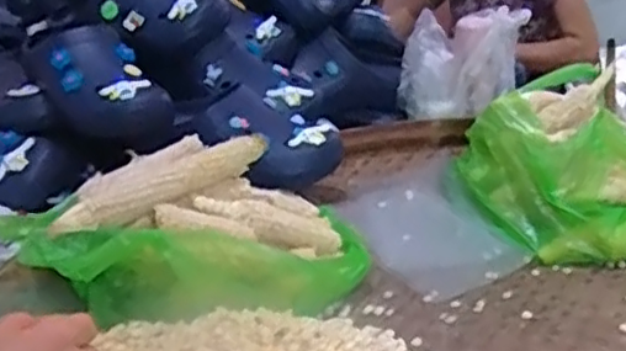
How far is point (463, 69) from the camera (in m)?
1.205
